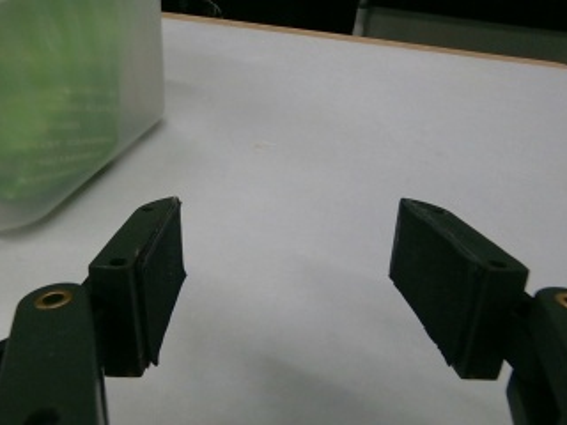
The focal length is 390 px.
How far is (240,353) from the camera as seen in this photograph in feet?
0.423

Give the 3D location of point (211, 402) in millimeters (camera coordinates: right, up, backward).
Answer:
(-22, -58, -116)

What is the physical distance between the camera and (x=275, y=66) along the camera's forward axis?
31.3 centimetres

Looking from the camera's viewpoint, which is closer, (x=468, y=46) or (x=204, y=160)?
(x=204, y=160)

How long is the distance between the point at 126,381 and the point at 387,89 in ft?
0.843

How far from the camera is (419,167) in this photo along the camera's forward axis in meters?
0.217

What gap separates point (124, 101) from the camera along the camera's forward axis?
0.192 metres

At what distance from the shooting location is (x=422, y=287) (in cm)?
9.2

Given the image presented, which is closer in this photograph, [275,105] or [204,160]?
[204,160]

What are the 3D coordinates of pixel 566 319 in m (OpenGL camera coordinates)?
(0.044, -0.017, -0.064)

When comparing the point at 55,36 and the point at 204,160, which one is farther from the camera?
the point at 204,160

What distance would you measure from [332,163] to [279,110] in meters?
0.066

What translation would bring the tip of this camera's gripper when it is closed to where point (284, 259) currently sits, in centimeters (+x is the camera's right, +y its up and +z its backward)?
(0.0, -1.3, -4.9)

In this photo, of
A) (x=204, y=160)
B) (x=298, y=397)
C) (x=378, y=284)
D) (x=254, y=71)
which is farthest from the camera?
(x=254, y=71)

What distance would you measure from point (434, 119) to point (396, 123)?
28 millimetres

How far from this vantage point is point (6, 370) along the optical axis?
0.048 metres

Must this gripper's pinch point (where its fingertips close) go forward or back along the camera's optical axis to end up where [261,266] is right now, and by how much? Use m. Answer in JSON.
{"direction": "forward", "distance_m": 0.044}

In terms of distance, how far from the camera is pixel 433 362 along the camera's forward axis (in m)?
0.132

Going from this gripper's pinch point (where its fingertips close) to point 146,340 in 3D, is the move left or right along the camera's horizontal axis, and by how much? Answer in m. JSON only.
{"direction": "left", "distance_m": 0.026}

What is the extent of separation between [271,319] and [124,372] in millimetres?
74

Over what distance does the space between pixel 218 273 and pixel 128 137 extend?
0.103 meters

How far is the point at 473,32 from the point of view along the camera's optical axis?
4.721 feet

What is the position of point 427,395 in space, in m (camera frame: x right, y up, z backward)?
(0.045, -0.057, -0.124)

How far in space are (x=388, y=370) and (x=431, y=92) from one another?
0.734 ft

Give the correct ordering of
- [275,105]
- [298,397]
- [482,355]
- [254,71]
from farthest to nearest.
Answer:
[254,71] → [275,105] → [298,397] → [482,355]

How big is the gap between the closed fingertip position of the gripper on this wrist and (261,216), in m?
0.068

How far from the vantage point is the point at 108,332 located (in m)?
0.068
